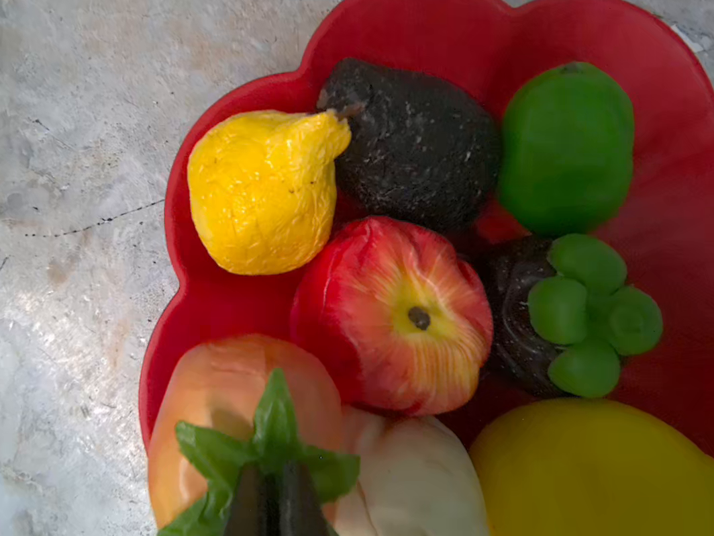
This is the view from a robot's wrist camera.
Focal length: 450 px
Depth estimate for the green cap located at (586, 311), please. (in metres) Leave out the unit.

0.168

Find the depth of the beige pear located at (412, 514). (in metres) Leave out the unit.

0.147

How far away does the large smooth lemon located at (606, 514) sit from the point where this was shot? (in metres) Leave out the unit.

0.161

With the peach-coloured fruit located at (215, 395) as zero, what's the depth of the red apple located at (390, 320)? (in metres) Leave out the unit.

0.044

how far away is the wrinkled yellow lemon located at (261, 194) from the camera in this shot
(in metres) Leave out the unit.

0.133

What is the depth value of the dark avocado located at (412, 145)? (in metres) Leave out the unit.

0.162

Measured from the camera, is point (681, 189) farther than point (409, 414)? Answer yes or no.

Yes

